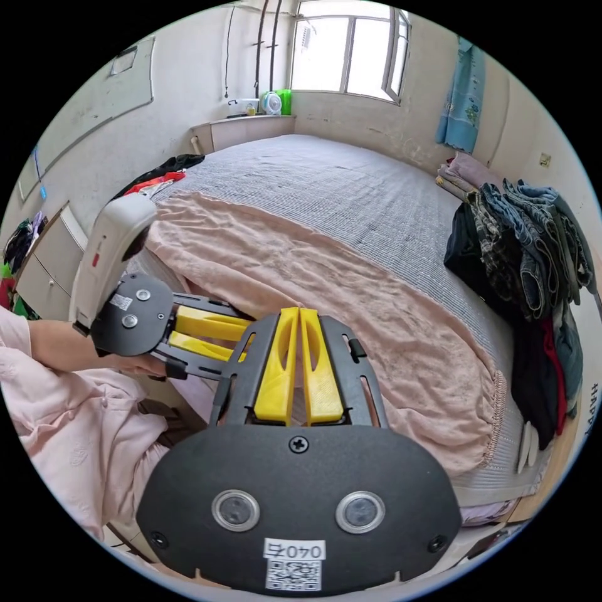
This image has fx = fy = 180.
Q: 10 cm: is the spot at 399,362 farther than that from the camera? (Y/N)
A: Y
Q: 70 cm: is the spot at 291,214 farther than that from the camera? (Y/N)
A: N
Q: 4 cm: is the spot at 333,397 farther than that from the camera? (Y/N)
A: Y
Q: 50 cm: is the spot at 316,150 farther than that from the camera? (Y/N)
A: Y
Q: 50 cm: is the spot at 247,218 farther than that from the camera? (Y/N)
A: N
